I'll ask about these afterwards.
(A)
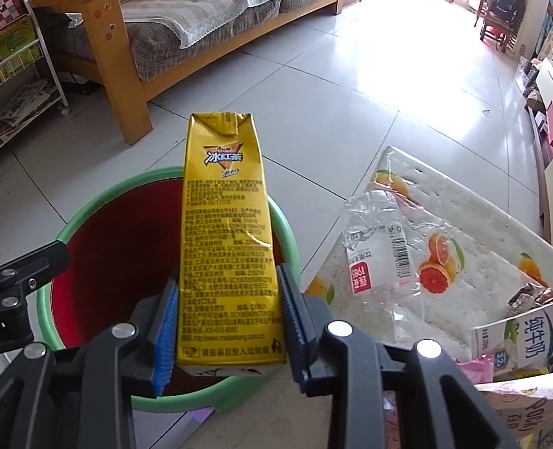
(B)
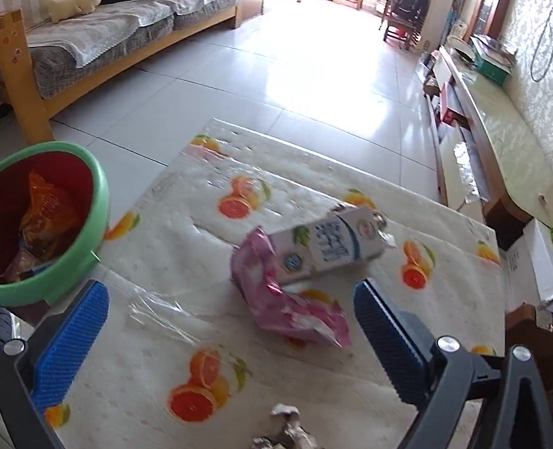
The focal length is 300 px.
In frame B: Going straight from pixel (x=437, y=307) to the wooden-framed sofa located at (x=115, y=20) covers 1428 mm.
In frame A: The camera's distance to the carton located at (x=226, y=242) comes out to 113 mm.
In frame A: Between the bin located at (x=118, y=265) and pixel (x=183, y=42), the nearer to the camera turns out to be the bin located at (x=118, y=265).
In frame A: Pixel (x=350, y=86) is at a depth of 1270 mm.
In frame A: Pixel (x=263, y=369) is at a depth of 99 mm.
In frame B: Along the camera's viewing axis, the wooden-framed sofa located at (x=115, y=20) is 932 mm out.
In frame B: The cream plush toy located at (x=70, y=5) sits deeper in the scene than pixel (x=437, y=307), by 568 mm.
